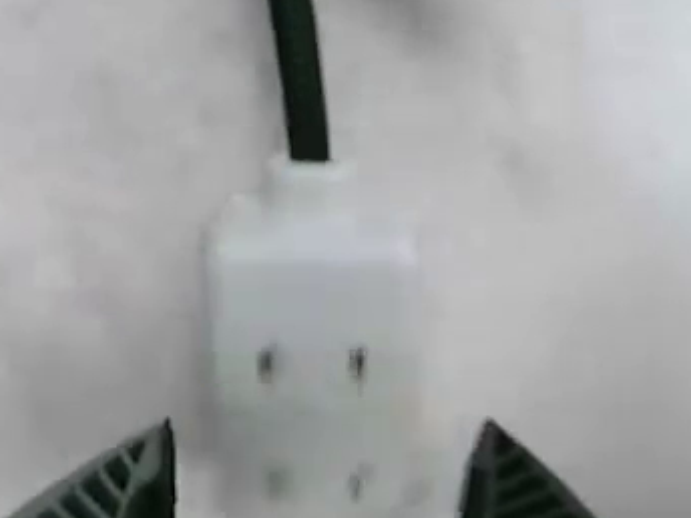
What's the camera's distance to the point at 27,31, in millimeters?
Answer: 121 mm or so.
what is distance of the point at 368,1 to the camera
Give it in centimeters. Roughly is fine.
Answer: That's 13 cm.
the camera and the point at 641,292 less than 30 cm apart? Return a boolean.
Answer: True
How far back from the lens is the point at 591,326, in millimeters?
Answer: The point at 591,326 sits about 153 mm away.
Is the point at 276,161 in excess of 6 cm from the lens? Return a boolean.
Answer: True
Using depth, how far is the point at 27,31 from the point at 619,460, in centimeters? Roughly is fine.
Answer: Around 12 cm.
